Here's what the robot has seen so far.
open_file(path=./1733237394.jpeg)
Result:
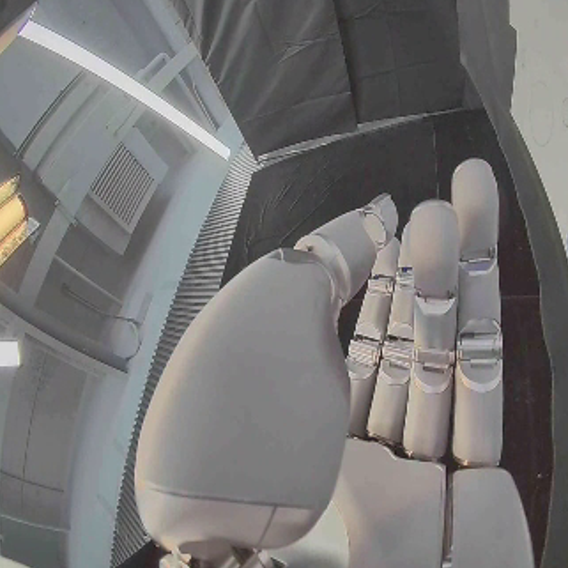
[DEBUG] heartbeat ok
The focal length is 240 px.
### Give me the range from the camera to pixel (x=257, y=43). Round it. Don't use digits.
Ninety-seven centimetres.

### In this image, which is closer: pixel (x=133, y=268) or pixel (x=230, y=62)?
Pixel (x=230, y=62).

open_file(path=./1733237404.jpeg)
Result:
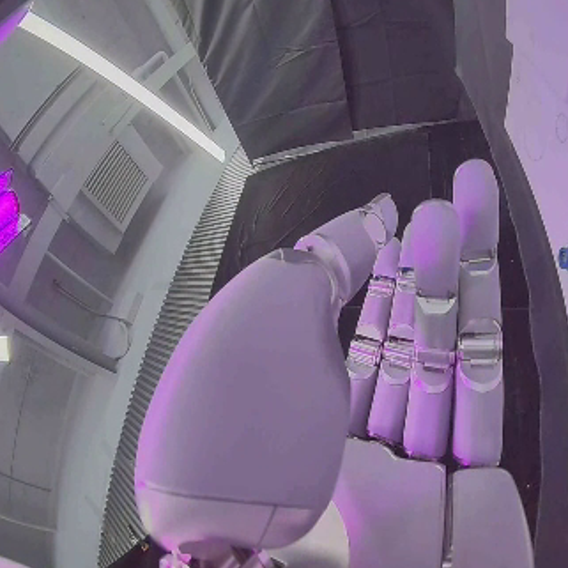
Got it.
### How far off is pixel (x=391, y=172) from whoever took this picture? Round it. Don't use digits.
Ninety-nine centimetres.

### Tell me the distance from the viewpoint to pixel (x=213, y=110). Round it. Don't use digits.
Two hundred thirty-four centimetres.

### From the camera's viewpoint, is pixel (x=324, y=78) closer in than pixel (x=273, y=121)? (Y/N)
Y.

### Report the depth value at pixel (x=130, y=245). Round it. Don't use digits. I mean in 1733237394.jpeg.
One hundred eighty-seven centimetres.

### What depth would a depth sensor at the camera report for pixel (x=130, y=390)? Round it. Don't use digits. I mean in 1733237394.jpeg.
One hundred fifty-three centimetres.

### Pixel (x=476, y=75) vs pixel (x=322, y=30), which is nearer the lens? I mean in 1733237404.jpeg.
Pixel (x=476, y=75).

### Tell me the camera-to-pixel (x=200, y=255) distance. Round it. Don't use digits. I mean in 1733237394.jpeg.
One hundred fifty-eight centimetres.

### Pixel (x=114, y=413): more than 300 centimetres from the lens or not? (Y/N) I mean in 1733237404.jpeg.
N.

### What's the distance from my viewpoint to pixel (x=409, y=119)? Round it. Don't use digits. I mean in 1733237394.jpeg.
One hundred five centimetres.

